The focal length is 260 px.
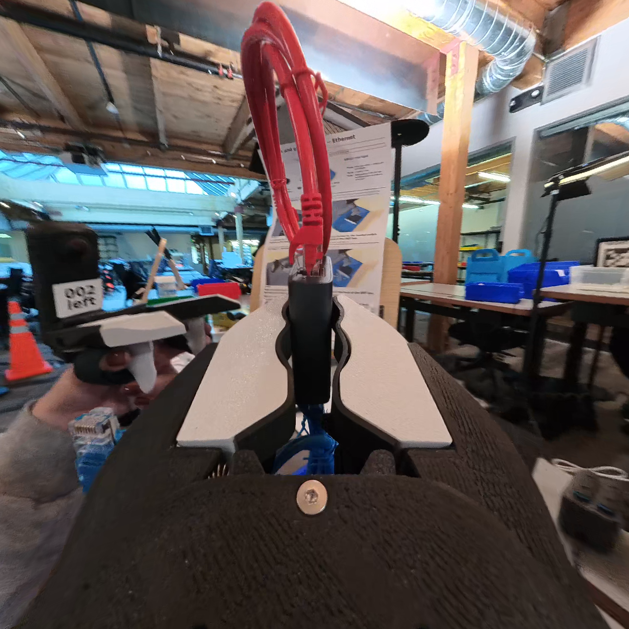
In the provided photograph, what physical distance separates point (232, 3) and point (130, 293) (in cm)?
346.0

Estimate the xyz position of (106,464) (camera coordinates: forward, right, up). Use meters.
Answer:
(0.059, -0.046, -0.033)

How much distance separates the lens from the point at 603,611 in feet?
0.83

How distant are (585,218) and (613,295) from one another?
2.53 metres

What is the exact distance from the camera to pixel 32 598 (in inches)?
9.31

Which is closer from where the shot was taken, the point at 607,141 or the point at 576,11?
the point at 576,11

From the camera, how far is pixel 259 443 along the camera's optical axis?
0.07m

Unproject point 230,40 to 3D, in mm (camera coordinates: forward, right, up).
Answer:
(1673, -535, 1737)

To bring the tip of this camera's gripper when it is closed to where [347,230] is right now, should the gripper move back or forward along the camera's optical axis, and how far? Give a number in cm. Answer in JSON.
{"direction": "forward", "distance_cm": 41.0}

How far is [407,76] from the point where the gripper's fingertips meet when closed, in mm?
3151

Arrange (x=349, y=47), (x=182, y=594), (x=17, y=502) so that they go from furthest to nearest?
1. (x=349, y=47)
2. (x=17, y=502)
3. (x=182, y=594)

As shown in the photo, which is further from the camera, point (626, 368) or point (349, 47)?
point (349, 47)

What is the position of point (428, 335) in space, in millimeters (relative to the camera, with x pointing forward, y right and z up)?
(3007, 1293, -241)

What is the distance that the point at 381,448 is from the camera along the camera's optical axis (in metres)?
0.07

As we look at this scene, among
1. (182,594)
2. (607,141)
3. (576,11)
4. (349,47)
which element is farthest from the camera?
(607,141)

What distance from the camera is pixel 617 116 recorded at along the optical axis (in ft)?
9.65

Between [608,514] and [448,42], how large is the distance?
11.247 ft

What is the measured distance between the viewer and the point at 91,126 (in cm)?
468.9

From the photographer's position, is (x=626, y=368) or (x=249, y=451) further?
(x=626, y=368)

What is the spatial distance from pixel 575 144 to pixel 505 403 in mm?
3631

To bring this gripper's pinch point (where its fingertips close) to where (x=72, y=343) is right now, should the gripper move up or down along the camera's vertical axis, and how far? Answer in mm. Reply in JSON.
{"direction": "down", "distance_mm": 28}

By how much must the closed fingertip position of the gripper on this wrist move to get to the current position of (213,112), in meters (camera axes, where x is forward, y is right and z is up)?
(4.251, -1.677, 3.361)

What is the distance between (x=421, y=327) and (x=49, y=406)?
376.8 cm

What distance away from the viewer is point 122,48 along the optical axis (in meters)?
2.47

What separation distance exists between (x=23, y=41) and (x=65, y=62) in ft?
1.76

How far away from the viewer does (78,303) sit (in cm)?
23.8

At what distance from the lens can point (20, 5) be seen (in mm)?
2172
